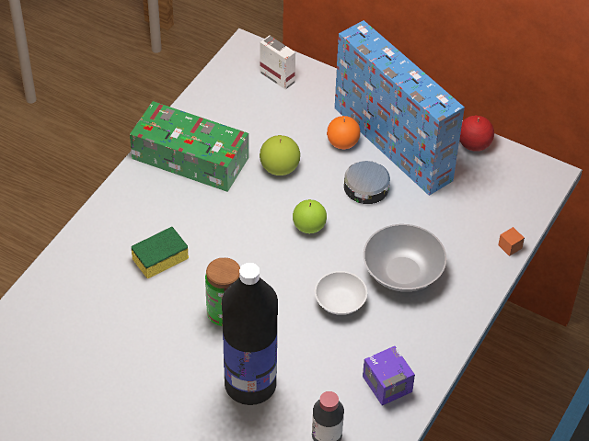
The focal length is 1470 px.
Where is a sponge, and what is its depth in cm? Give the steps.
Pixel: (159, 252)
Edges: (136, 264), (182, 241)
Size in the image = √((182 - 136)² + (264 - 241)²) = 51 px
True size ≈ 9.1 cm
Depth = focal length × true size / size in the image = 1470 × 9.1 / 51 = 262.3 cm
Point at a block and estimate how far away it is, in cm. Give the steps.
Pixel: (511, 241)
Edges: (503, 233), (519, 249)
Size in the image = √((519 - 503)² + (249 - 233)²) = 23 px
True size ≈ 4.0 cm
Depth = focal length × true size / size in the image = 1470 × 4.0 / 23 = 255.7 cm
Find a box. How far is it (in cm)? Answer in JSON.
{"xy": [277, 62], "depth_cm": 289.2}
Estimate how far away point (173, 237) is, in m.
2.637
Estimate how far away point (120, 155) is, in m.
3.825
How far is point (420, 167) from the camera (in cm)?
273.5
